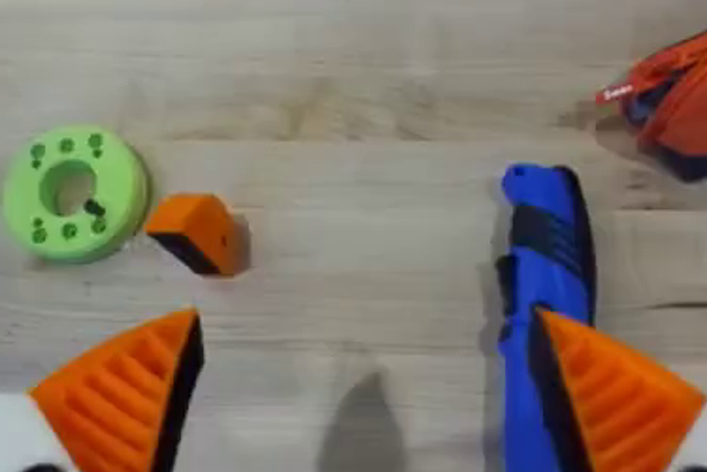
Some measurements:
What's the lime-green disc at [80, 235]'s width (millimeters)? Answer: 88 mm
